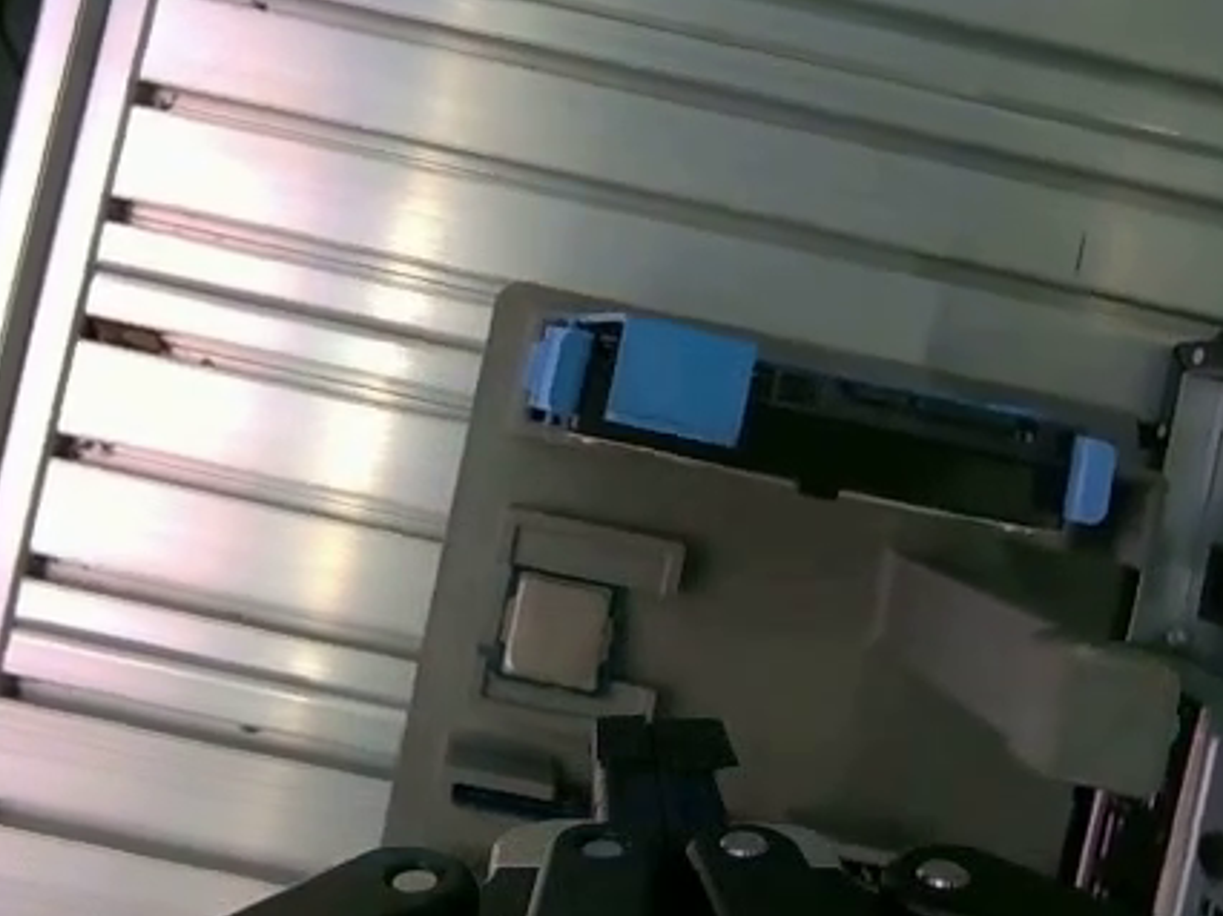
Horizontal move in the image needed to bring the stand at pixel [816, 610] to the chip at pixel [552, 630]: left.
The disk at pixel [673, 383] is the target; the vertical direction the stand at pixel [816, 610] needs to travel in the image is up.
Along the camera's depth axis, the disk at pixel [673, 383] relative to the stand at pixel [816, 610] is closer.
